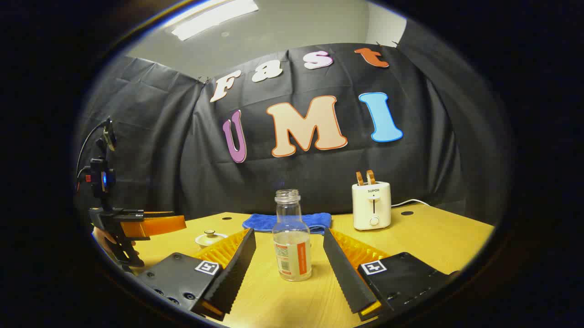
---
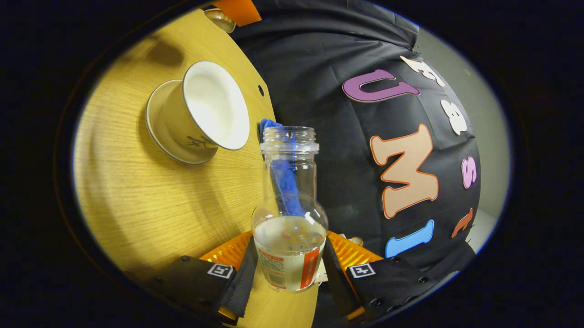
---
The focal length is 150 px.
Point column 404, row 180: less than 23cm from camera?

no

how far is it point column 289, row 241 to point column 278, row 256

Around 1.6cm, point to point.

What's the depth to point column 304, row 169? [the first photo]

About 67.0cm from the camera.

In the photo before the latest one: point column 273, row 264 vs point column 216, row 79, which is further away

Point column 216, row 79, by depth.

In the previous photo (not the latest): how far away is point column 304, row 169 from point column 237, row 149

Just about 41.2cm.

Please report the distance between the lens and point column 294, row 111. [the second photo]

The camera is 57.0cm from point column 294, row 111.

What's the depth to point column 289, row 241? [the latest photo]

It's roughly 8.3cm from the lens.

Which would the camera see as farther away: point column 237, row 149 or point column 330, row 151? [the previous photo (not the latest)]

Point column 237, row 149 is more distant.

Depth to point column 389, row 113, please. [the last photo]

Close to 46.2cm.

